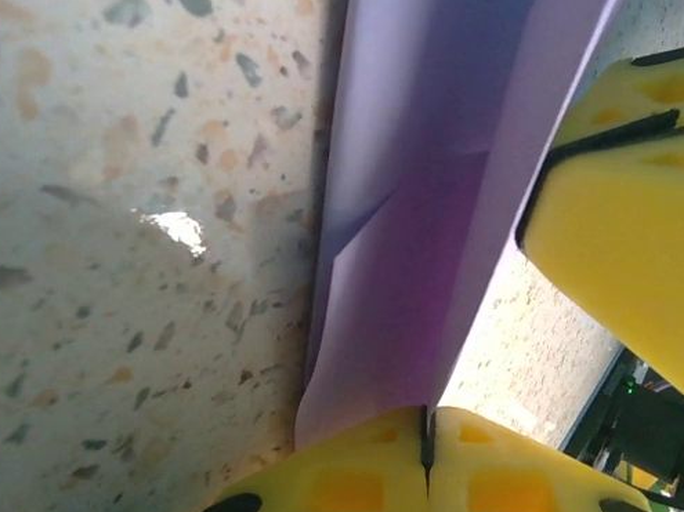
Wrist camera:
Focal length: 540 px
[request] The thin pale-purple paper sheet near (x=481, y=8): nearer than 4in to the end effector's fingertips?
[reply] yes
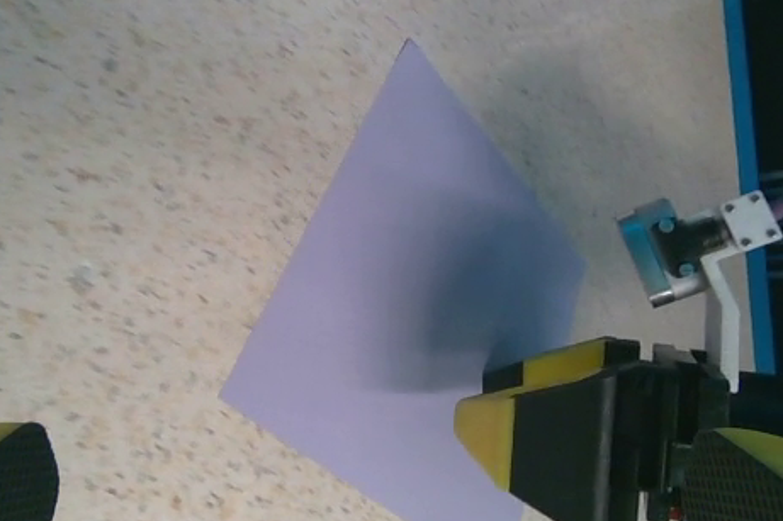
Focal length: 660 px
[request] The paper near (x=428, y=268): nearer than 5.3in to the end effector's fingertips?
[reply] no
